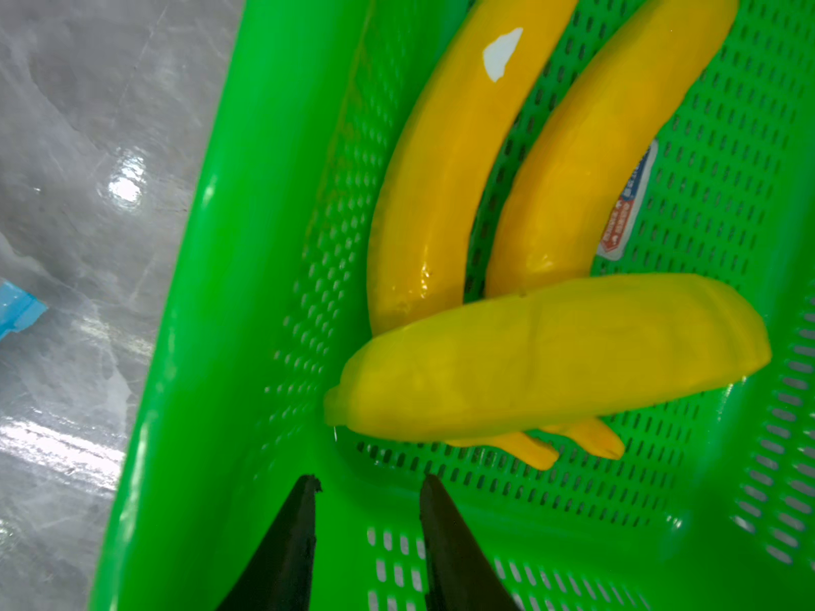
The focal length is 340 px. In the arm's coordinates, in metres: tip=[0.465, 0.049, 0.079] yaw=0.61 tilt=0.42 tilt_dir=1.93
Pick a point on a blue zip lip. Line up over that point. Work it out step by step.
Blue zip lip: pixel (10, 308)
Going straight down, the gripper lands at: (356, 408)
Offset right in the picture ≈ -0.144 m
Offset up in the picture ≈ 0.043 m
Picture right, in the arm's axes = (cos(yaw), sin(yaw)) = (cos(0.61), sin(0.61)) = (0.820, 0.573)
Picture up, in the arm's axes = (-sin(yaw), cos(yaw)) = (-0.573, 0.820)
Move = offset right * picture right + offset up * picture up = -0.144 * (0.820, 0.573) + 0.043 * (-0.573, 0.820) = (-0.143, -0.047) m
Goal = tip + move = (0.465, 0.049) + (-0.143, -0.047) = (0.322, 0.002) m
Distance to move = sqrt((-0.143)^2 + (-0.047)^2) = 0.151 m
Lined up already (within 0.02 m)? 0.151 >= 0.02, so no
